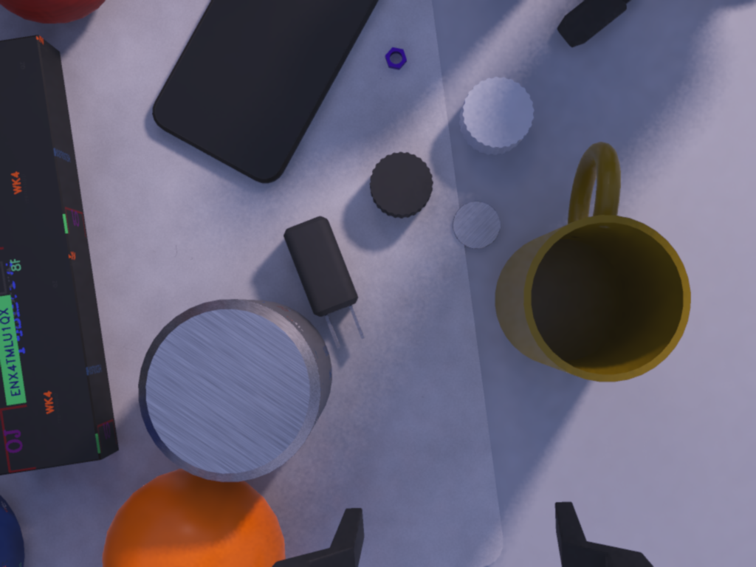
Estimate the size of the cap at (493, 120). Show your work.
True size ≈ 3.7 cm
Edges: (479, 151), (513, 81)
Size in pixels = √((513 − 479)² + (151 − 81)²) = 78 px
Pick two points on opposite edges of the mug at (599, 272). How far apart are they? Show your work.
True size ≈ 6.7 cm
Edges: (545, 234), (683, 332)
Size in pixels = √((683 − 545)² + (332 − 234)²) = 169 px
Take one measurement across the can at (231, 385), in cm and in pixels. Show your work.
True size ≈ 7.3 cm
Edges: (153, 340), (310, 430)
Size in pixels = √((310 − 153)² + (430 − 340)²) = 181 px
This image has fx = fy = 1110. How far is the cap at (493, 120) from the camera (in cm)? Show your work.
Depth = focal length × true size / size in pixels = 1110 × 3.7 / 78 = 52.7 cm
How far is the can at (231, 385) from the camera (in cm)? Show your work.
Depth = focal length × true size / size in pixels = 1110 × 7.3 / 181 = 44.8 cm
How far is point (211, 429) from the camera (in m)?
0.445
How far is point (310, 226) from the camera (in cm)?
52.9
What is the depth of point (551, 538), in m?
0.554
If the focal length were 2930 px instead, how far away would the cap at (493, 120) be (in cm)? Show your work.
Depth = focal length × true size / size in pixels = 2930 × 3.7 / 78 = 139.0 cm
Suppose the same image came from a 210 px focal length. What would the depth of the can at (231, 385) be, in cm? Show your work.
Depth = focal length × true size / size in pixels = 210 × 7.3 / 181 = 8.5 cm
